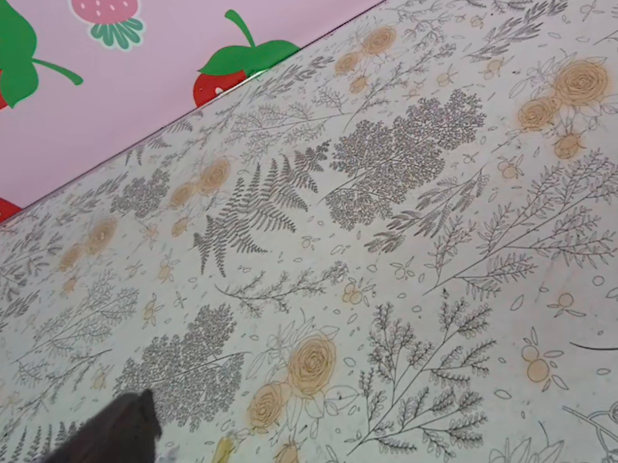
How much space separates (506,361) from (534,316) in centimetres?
3.2

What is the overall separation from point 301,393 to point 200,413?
0.09 m

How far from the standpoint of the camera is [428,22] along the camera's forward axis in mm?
491

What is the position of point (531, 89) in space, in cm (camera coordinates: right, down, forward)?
(18.4, -10.8, 38.7)

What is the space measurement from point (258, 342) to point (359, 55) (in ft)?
0.94

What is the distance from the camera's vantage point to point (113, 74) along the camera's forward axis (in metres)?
0.64

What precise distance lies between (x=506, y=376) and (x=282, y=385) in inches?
6.46

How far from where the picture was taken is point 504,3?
0.45 meters

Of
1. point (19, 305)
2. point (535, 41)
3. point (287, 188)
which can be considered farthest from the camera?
point (19, 305)

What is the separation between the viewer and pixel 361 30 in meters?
0.55

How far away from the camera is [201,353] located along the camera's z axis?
1.503ft

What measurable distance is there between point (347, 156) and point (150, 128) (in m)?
0.34

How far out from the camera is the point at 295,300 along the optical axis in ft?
1.41

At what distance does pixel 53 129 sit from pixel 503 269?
1.937 ft

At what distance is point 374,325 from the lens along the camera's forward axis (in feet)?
1.25

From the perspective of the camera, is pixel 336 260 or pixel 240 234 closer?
pixel 336 260

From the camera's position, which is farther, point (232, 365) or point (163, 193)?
point (163, 193)

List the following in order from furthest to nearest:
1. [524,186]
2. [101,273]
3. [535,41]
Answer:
[101,273] > [535,41] > [524,186]

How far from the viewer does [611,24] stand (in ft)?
1.21

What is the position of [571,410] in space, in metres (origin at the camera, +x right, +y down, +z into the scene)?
(0.149, 0.094, 0.286)

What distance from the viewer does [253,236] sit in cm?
48.7

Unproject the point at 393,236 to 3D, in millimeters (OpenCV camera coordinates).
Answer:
(68, 3, 402)
